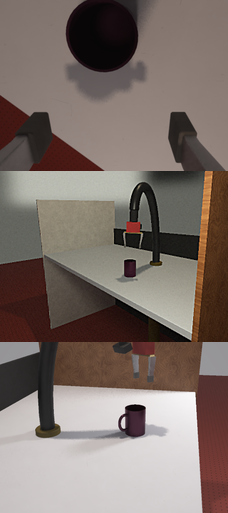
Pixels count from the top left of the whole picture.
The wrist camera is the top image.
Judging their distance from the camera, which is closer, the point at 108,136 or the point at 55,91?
the point at 55,91

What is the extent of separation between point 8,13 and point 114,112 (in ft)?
0.73

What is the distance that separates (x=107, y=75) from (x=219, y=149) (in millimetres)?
249

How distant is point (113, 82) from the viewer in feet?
1.00

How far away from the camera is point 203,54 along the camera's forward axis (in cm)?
27.2

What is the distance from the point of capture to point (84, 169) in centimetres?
148.8

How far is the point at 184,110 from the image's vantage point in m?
0.31

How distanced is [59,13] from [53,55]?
6.4cm

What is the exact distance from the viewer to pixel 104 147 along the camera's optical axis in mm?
357

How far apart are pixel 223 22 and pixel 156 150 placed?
9.60 inches

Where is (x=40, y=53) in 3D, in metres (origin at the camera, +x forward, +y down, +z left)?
(0.301, -0.050, 0.114)

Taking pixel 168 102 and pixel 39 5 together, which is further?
pixel 168 102

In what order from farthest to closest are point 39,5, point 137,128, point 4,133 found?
1. point 4,133
2. point 137,128
3. point 39,5

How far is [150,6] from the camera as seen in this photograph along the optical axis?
0.26 metres

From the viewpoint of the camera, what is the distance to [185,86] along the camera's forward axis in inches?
11.57

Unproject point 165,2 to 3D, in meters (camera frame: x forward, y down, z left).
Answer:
(0.252, -0.115, -0.071)

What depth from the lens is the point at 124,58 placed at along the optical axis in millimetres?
214

